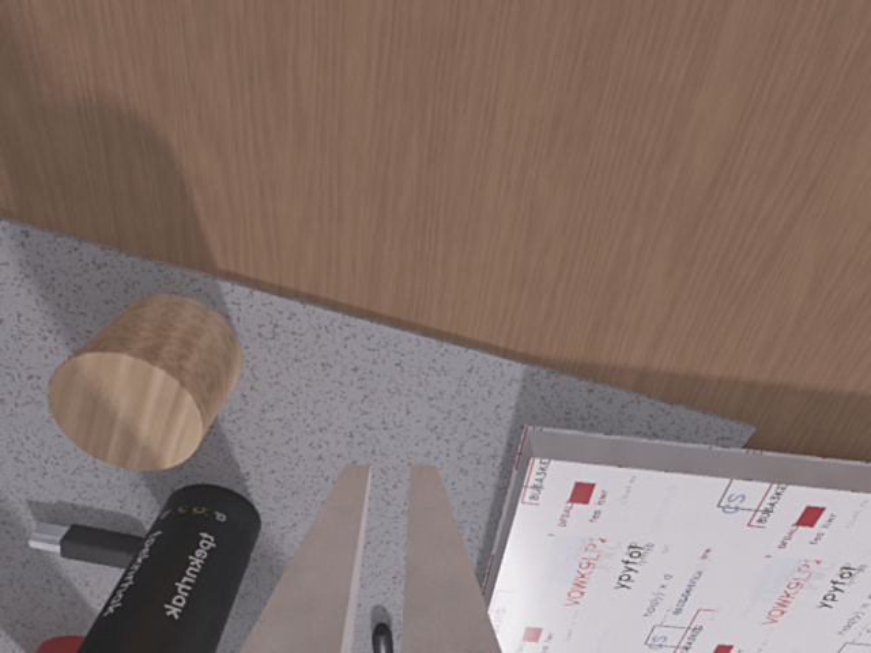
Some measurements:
Where is the book near column 679, row 548 left-right relative to the gripper fingers, and how far? Report lengths in centimeters. -> right 12.7 centimetres
Where is the cylinder near column 147, row 382 left-right relative to the gripper fingers, and how far? Report lengths in centimeters. -> left 8.6 centimetres
Where is the plug near column 86, row 543 left-right relative to the gripper fingers, and how far? Report lengths in centimeters. -> left 16.5 centimetres
Where is the plug near column 381, row 640 left-right relative to the gripper fingers, and how far? Report lengths in centimeters. -> left 1.8 centimetres
Where is the surface at column 22, row 596 left-right relative to the gripper fingers, and how far? Report lengths in centimeters. -> left 22.7 centimetres
